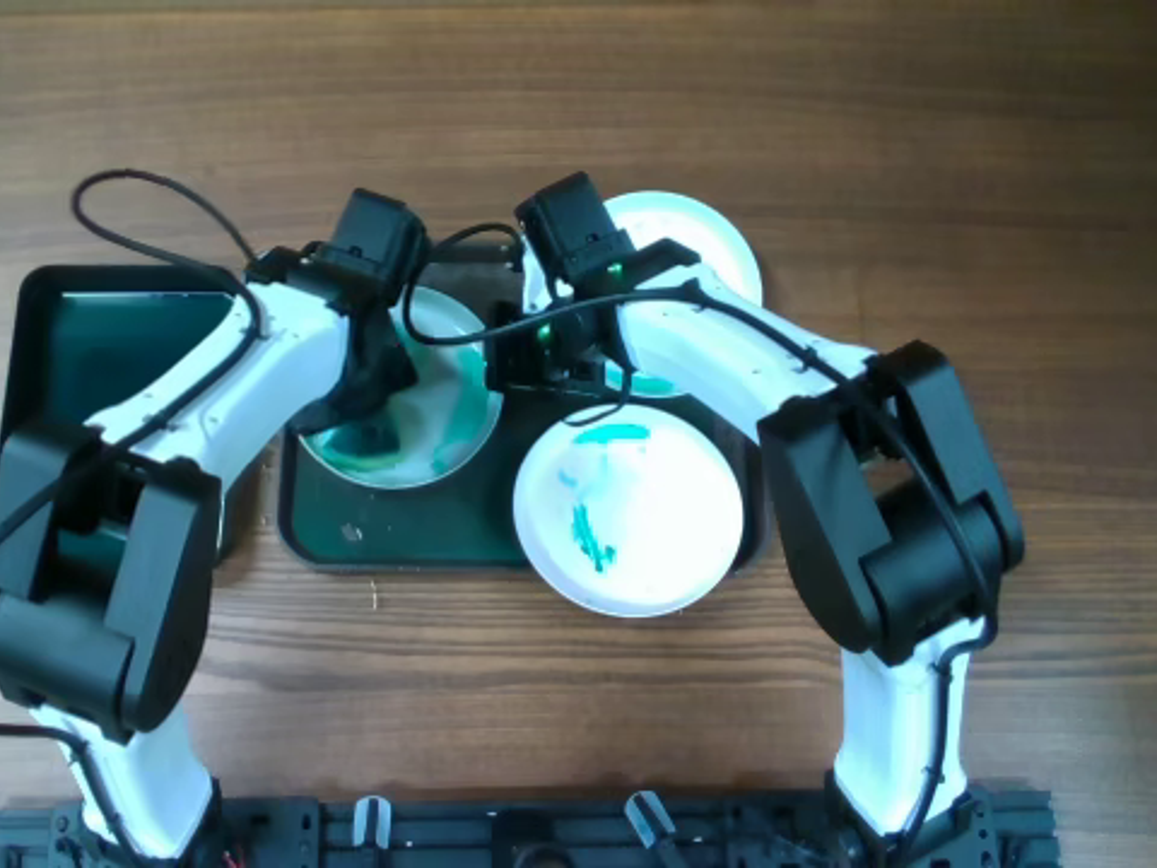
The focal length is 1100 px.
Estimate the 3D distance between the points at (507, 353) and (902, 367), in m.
0.374
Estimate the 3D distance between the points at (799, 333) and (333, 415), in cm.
36.9
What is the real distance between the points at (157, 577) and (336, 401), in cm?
34.4
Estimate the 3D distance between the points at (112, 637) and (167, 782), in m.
0.185
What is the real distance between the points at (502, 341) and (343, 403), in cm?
13.3
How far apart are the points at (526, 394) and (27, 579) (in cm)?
46.0
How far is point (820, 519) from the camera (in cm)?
50.0
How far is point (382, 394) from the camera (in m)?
0.823
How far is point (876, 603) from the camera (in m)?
0.505
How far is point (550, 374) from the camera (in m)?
0.837
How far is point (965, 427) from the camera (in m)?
0.510
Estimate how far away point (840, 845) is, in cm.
69.9
